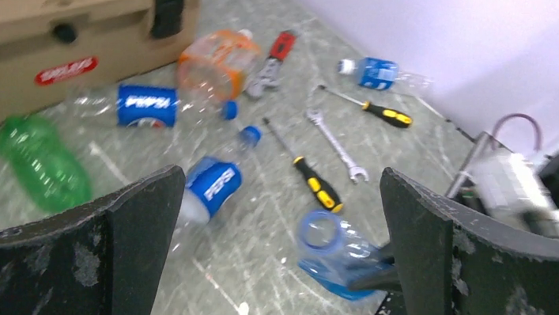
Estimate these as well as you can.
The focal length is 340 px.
Input: Seen from the wrist camera, if a straight sideways move brings the gripper against the blue cap at (229, 111), which side of the blue cap at (229, 111), right or left, stays untouched?
A) left
B) right
Output: A
Input: If the photo were flipped horizontally, which side would the tan toolbox at (80, 8) be on, right or left?
A) right
B) left
Output: A
Input: If the wrist camera were remounted upside down, on which side of the gripper would the blue cap at (229, 111) show up in its photos, right or left?
A) right
B) left
Output: A
